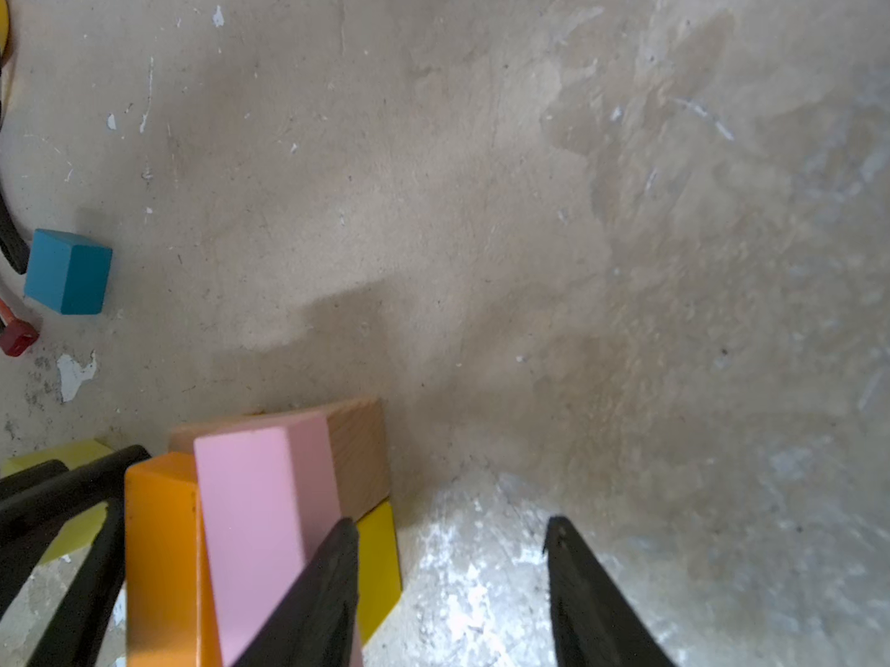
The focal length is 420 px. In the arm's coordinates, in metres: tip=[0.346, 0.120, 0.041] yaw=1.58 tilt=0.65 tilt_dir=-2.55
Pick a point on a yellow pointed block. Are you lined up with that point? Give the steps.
Yellow pointed block: at (378, 533)
Where the gripper would land if it went straight down: (485, 496)
Offset right in the picture ≈ -0.030 m
Offset up in the picture ≈ -0.011 m
Picture right, in the arm's axes = (cos(yaw), sin(yaw)) = (cos(1.58), sin(1.58)) = (-0.009, 1.000)
Picture up, in the arm's axes = (-sin(yaw), cos(yaw)) = (-1.000, -0.009)
Move = offset right · picture right + offset up · picture up = -0.030 · (-0.009, 1.000) + (-0.011) · (-1.000, -0.009) = (0.011, -0.030) m
Target = tip + move = (0.346, 0.120) + (0.011, -0.030) = (0.357, 0.090) m
Length of the move = √(0.011² + (-0.030)²) = 0.032 m
Lined up (within 0.02 m)? 0.032 ≥ 0.02, so no
